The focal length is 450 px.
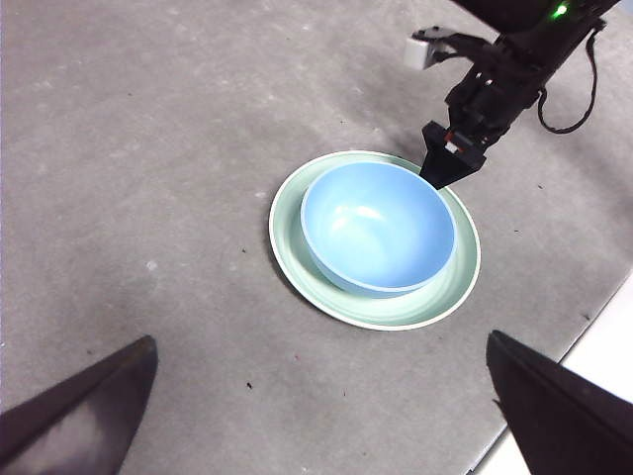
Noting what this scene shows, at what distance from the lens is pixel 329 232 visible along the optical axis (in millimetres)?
439

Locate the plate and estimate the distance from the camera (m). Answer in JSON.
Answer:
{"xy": [297, 268], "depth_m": 0.401}

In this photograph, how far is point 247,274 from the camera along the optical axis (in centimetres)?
40.2

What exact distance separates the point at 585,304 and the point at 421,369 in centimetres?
19.0

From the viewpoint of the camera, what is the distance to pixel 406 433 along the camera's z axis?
13.70 inches

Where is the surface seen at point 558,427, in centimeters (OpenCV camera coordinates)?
(4.7, 3.8, 9.0)

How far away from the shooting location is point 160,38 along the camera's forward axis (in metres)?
0.567

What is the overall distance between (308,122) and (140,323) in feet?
0.956

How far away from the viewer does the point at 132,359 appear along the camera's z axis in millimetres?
108

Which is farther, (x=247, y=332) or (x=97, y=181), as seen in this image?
(x=97, y=181)

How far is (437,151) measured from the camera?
43.8cm

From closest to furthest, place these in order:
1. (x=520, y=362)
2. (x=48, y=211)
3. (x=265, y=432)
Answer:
1. (x=520, y=362)
2. (x=265, y=432)
3. (x=48, y=211)

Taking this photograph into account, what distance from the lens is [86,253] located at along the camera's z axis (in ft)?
1.277

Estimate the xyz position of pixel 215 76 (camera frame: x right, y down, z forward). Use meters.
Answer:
(-0.131, -0.195, 0.543)

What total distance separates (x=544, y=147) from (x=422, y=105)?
160 millimetres

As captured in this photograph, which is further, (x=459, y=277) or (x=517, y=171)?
(x=517, y=171)

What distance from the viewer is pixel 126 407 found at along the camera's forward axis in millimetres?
106

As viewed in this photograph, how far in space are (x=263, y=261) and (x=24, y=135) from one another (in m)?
0.276

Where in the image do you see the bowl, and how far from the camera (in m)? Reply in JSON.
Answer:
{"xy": [381, 222], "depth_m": 0.454}
